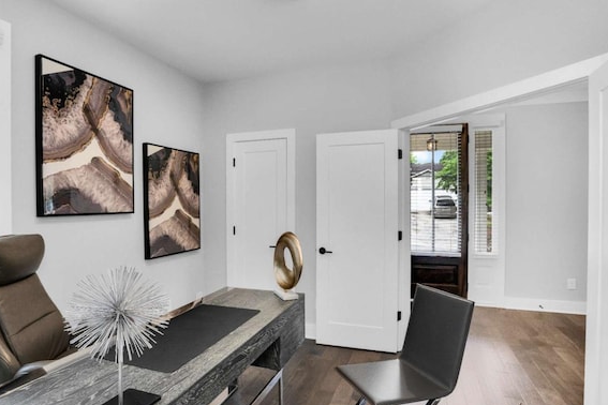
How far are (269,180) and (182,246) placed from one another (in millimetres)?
1164

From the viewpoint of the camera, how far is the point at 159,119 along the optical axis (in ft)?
11.5

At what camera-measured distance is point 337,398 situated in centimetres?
257

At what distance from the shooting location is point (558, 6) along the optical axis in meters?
2.08

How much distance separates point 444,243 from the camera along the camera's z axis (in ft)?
16.8

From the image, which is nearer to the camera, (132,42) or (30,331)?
(30,331)

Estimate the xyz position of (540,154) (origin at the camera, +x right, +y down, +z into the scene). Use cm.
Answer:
(305, -61, 468)

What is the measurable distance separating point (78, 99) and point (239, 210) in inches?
75.4

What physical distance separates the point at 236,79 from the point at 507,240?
4.01 metres

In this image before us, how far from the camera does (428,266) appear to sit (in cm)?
495

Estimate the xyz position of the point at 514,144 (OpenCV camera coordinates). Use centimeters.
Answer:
(276, -77, 477)

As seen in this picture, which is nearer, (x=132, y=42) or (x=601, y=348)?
(x=601, y=348)

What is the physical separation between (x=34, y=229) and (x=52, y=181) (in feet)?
1.11

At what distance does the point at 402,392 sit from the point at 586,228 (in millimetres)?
4124

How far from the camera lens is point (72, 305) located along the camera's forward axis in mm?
1050

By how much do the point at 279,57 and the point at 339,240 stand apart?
1.89m

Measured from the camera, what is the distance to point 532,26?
2.23 metres

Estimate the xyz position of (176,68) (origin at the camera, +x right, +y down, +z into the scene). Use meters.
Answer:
(-1.33, -1.40, 3.72)

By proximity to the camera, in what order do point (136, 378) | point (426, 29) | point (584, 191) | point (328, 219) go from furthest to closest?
point (584, 191), point (328, 219), point (426, 29), point (136, 378)

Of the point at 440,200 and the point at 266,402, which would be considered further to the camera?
the point at 440,200

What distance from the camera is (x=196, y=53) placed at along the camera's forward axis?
3.37m

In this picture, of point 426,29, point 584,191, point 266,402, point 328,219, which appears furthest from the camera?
point 584,191

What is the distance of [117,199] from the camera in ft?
9.74
